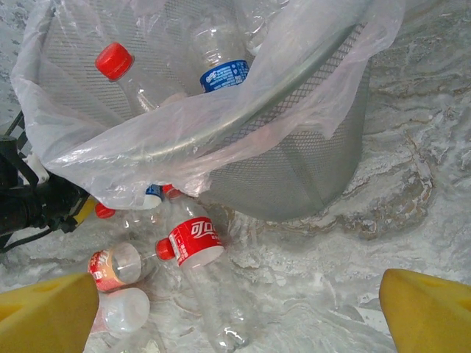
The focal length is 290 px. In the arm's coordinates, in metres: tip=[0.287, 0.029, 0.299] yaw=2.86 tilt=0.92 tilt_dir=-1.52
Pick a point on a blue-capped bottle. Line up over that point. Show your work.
Blue-capped bottle: at (216, 49)
Where the gripper would land: (336, 295)
Error right in the image ≈ -0.068 m
Error up in the image ≈ 0.243 m
Image right, in the arm's axes = (cos(yaw), sin(yaw)) = (cos(2.86), sin(2.86)) = (-0.961, 0.278)
Image up, in the arm's axes = (-sin(yaw), cos(yaw)) = (-0.278, -0.961)
Move = error right * image right + error up * image up = -0.068 * (-0.961, 0.278) + 0.243 * (-0.278, -0.961) = (-0.002, -0.252) m
Goal = tip + move = (0.287, 0.029) + (-0.002, -0.252) = (0.285, -0.223) m
Length of the move = sqrt((-0.002)^2 + (-0.252)^2) = 0.252 m
Lined up to begin with (within 0.02 m)? 0.252 >= 0.02, so no
